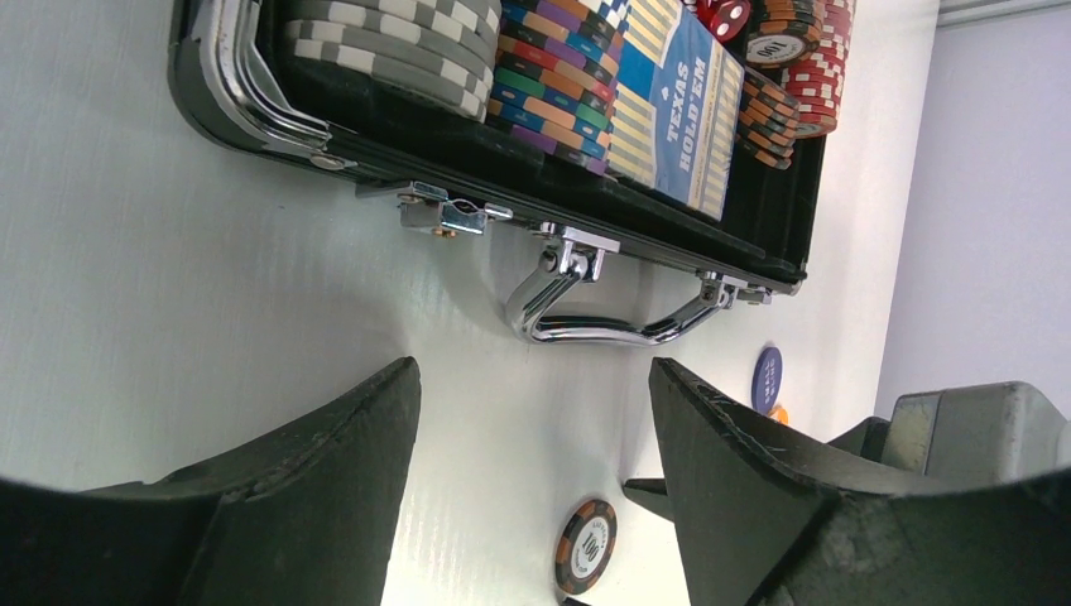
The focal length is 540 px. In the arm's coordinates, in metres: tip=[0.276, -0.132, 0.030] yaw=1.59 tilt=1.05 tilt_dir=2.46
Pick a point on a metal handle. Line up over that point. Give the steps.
Metal handle: pixel (570, 259)
Spot straight below the gripper: (463, 352)
Gap right in the image: about 0.014 m
Gap up in the image: about 0.030 m
Image right, in the arm's axes = (cos(yaw), sin(yaw)) = (cos(1.59), sin(1.59)) = (-0.019, 1.000)
Image up, in the arm's axes = (-sin(yaw), cos(yaw)) = (-1.000, -0.019)
Move = gap right * image right + gap up * image up = 0.014 * (-0.019, 1.000) + 0.030 * (-1.000, -0.019) = (-0.030, 0.013) m
Goal = tip + move = (0.276, -0.132) + (-0.030, 0.013) = (0.246, -0.119) m
Distance to move = sqrt((-0.030)^2 + 0.013^2) = 0.033 m
Already lined up (within 0.02 m)? 0.033 >= 0.02, so no
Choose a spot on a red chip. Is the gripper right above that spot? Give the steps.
Red chip: pixel (730, 30)
Spot straight below the gripper: (463, 352)
Gap right in the image: about 0.113 m
Gap up in the image: about 0.114 m
Image right, in the arm's axes = (cos(yaw), sin(yaw)) = (cos(1.59), sin(1.59)) = (-0.019, 1.000)
Image up, in the arm's axes = (-sin(yaw), cos(yaw)) = (-1.000, -0.019)
Move = gap right * image right + gap up * image up = 0.113 * (-0.019, 1.000) + 0.114 * (-1.000, -0.019) = (-0.116, 0.111) m
Goal = tip + move = (0.276, -0.132) + (-0.116, 0.111) = (0.160, -0.021) m
Distance to move = sqrt((-0.116)^2 + 0.111^2) = 0.161 m
Lined up (within 0.02 m)? 0.161 >= 0.02, so no
